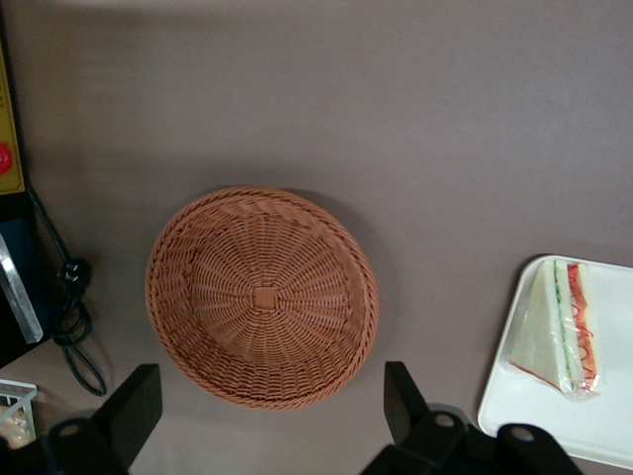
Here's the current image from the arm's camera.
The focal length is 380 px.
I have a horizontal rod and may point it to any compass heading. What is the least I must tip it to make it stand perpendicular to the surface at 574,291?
38 degrees.
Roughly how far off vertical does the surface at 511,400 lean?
90 degrees.
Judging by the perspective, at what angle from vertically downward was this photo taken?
18 degrees.
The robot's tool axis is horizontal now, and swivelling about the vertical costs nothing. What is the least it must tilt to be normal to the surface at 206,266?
89 degrees.
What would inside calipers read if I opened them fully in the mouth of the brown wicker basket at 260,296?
0.27 m.
